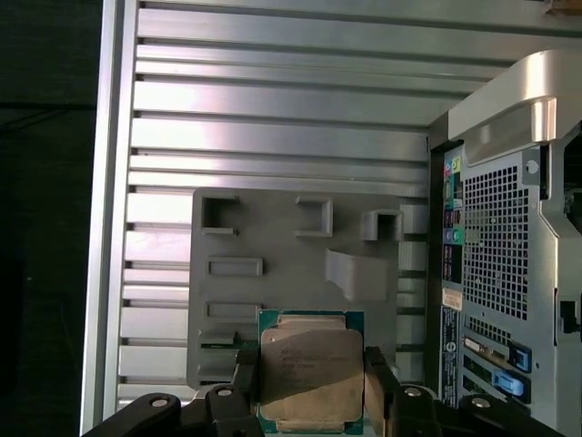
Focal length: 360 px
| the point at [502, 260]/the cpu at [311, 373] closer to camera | The cpu at [311, 373]. |
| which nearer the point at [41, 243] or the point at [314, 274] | The point at [314, 274]. |
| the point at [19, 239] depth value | 119cm. |
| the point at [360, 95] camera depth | 39cm. |
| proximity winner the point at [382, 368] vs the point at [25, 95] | The point at [382, 368]. |
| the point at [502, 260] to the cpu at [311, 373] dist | 20cm. |
